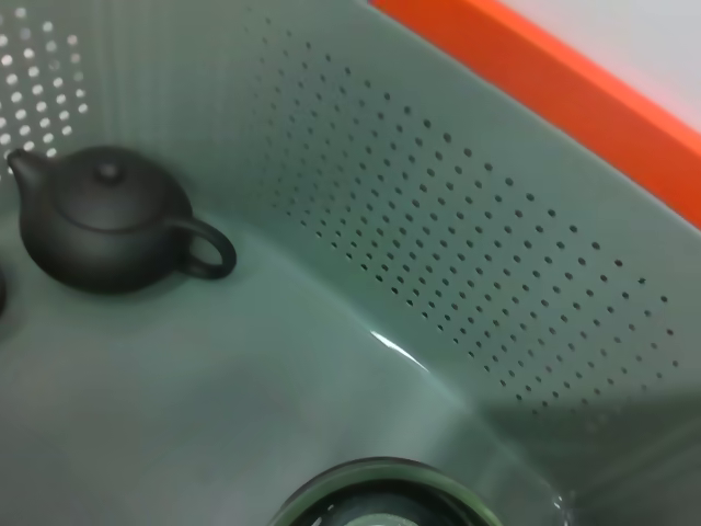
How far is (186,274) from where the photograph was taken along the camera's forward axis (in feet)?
1.214

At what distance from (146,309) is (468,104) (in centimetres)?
20.4

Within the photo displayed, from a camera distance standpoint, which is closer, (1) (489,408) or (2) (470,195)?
(2) (470,195)

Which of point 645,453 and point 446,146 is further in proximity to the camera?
point 645,453

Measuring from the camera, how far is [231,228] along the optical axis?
39.2cm

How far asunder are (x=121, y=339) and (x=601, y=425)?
24.1 centimetres

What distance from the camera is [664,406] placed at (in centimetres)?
28.4

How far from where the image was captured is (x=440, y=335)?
349 mm

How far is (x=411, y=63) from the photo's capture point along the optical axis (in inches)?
10.10

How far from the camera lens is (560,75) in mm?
234

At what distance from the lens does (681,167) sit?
8.93 inches

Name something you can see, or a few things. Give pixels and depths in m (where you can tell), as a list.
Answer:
- teacup (378, 499)
- dark teapot (104, 219): 0.321 m

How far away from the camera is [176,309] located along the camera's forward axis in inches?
14.14

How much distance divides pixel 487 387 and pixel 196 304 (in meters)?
0.163

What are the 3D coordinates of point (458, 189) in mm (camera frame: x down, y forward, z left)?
(-32, 280, -43)

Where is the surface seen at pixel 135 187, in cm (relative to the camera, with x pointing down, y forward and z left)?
(-3.8, 33.2, 11.0)

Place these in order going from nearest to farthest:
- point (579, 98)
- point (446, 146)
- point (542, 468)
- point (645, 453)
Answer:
point (579, 98), point (446, 146), point (645, 453), point (542, 468)

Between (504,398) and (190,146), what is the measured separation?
0.213 metres
